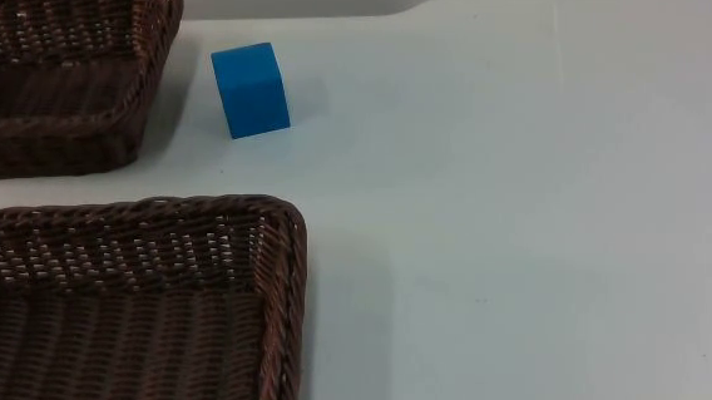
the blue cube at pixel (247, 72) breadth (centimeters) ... 4.8
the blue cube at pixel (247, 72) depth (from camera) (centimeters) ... 59.0
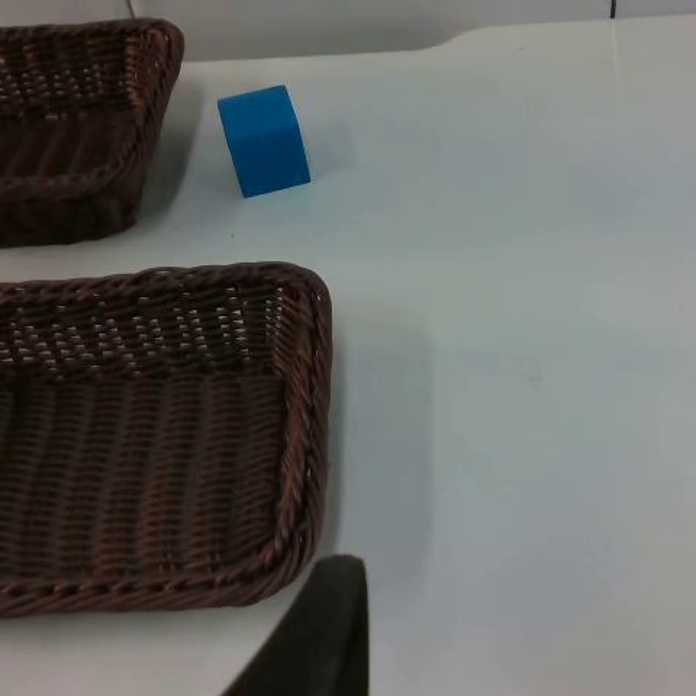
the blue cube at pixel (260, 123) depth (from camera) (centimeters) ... 58.8
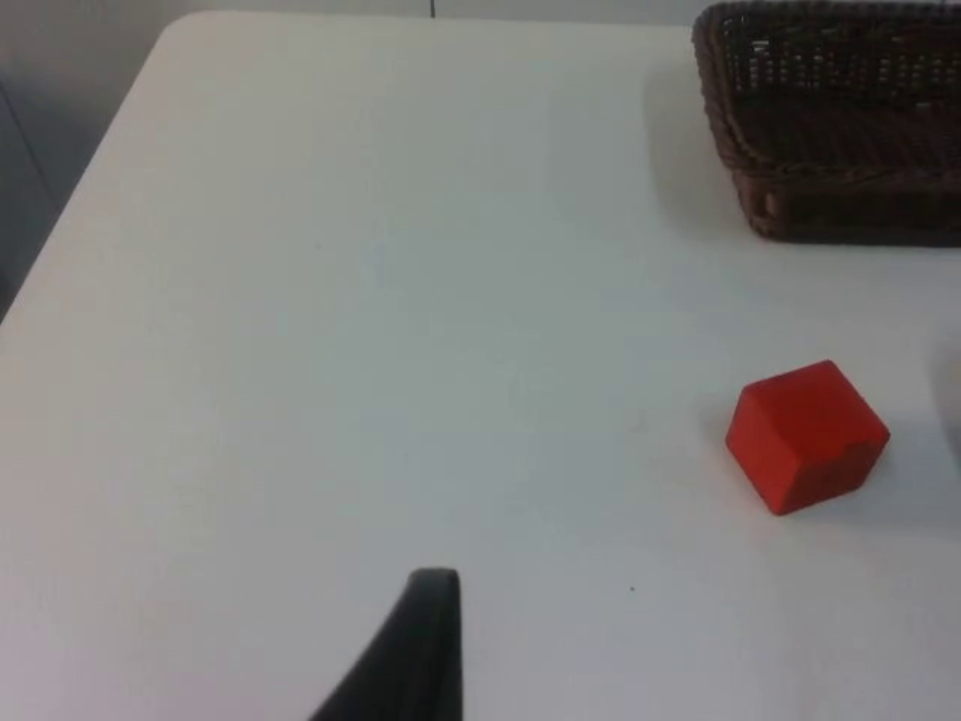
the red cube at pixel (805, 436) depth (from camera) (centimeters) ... 42.2
